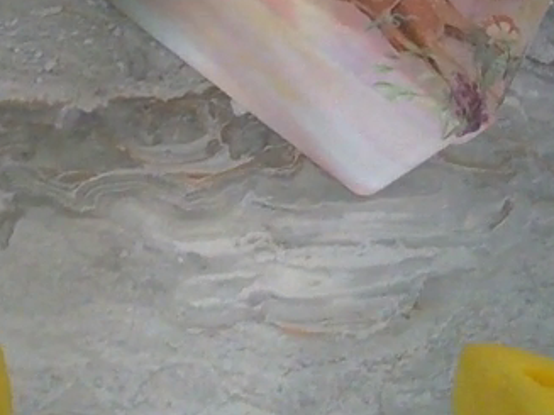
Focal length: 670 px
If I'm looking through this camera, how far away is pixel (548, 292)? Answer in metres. Maybe 0.361 m.
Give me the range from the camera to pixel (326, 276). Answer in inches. 12.4 in or so.
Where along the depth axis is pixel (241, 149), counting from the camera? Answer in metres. Its depth is about 0.318 m.
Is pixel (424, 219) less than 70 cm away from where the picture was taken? yes
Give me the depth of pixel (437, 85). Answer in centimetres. Estimated at 25.8 cm.
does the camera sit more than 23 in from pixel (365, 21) no
